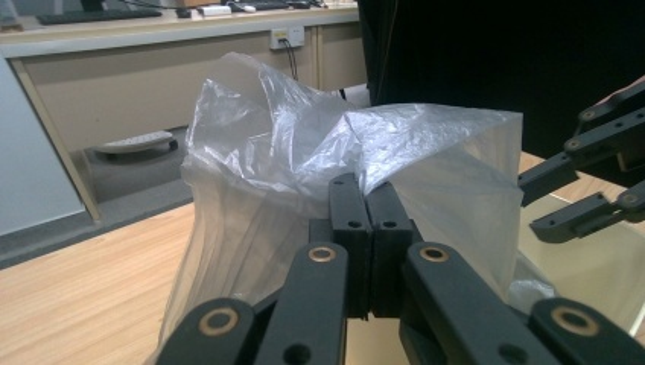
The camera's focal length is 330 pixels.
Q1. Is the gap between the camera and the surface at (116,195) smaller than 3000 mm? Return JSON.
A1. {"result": true}

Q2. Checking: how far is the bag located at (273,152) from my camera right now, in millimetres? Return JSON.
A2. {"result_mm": 135}

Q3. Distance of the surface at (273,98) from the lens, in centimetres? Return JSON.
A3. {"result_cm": 15.3}

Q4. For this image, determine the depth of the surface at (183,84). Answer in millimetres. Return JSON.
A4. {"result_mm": 1353}

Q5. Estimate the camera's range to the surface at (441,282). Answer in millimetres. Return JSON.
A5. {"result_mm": 62}

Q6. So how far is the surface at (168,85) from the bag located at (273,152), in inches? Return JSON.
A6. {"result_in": 54.4}

